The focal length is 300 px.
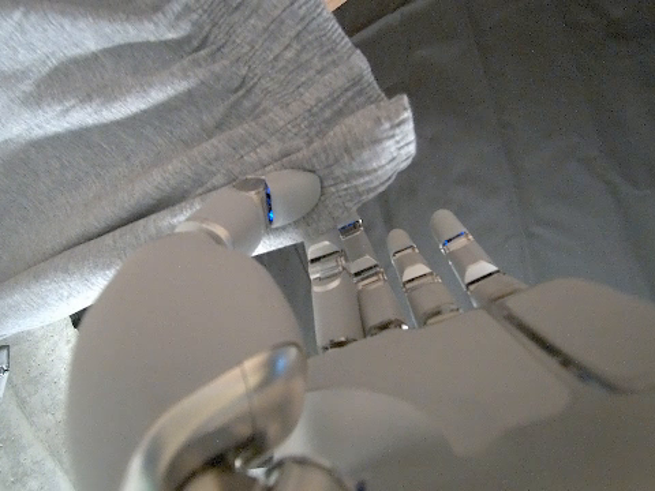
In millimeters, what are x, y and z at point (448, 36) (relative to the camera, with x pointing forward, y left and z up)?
(513, -188, 303)

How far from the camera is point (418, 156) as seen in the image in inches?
21.73

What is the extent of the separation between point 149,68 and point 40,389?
1167 mm

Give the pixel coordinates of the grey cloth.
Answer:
[68,123]

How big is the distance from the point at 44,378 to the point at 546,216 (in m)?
1.36

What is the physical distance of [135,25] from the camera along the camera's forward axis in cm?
15.0

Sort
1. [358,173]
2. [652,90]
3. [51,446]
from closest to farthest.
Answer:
[358,173] < [652,90] < [51,446]

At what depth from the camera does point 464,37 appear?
0.51 m

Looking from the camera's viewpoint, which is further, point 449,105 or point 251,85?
point 449,105

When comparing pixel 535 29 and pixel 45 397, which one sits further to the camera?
pixel 45 397

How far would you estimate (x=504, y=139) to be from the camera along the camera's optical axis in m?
0.52

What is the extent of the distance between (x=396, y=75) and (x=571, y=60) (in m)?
0.24

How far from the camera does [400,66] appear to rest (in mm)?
533

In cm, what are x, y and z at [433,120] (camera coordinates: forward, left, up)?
(53.7, -17.5, 19.2)

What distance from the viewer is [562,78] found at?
1.611 feet

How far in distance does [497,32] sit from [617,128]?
0.714ft

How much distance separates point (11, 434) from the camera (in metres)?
0.75

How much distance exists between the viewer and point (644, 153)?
0.49 metres
